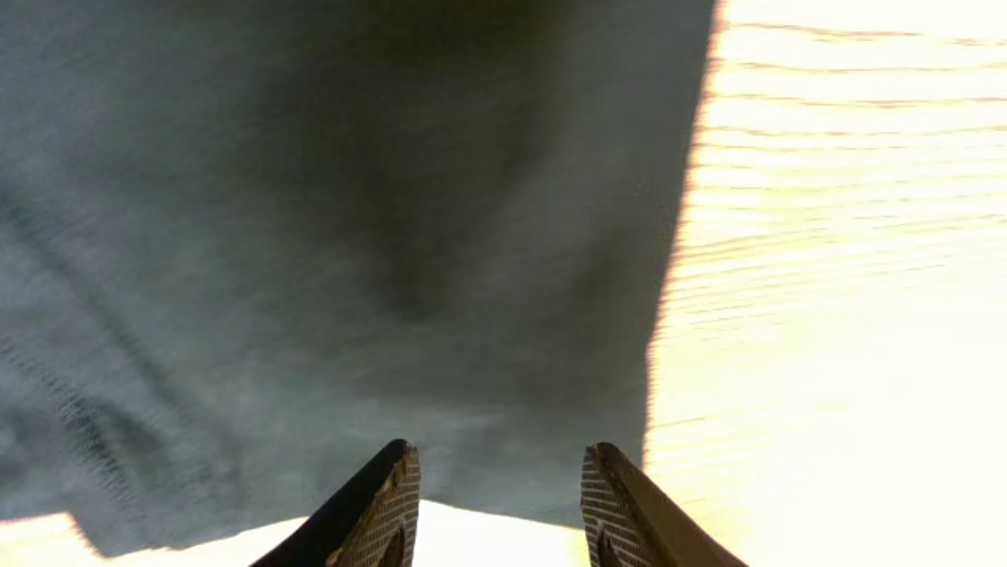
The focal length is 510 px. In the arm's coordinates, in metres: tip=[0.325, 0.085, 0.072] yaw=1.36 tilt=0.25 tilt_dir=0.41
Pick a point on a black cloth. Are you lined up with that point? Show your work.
Black cloth: pixel (340, 191)
Going straight down, the gripper lands at: (462, 245)
Offset right in the picture ≈ -0.034 m
Offset up in the picture ≈ 0.020 m
Picture right, in the arm's axes = (cos(yaw), sin(yaw)) = (cos(1.36), sin(1.36)) = (0.209, 0.978)
Picture up, in the arm's axes = (-sin(yaw), cos(yaw)) = (-0.978, 0.209)
Move = offset right × picture right + offset up × picture up = -0.034 × (0.209, 0.978) + 0.020 × (-0.978, 0.209) = (-0.027, -0.029) m
Goal = tip + move = (0.325, 0.085) + (-0.027, -0.029) = (0.298, 0.056) m
Length of the move = √((-0.027)² + (-0.029)²) = 0.040 m
Lined up (within 0.02 m)? 0.040 ≥ 0.02, so no
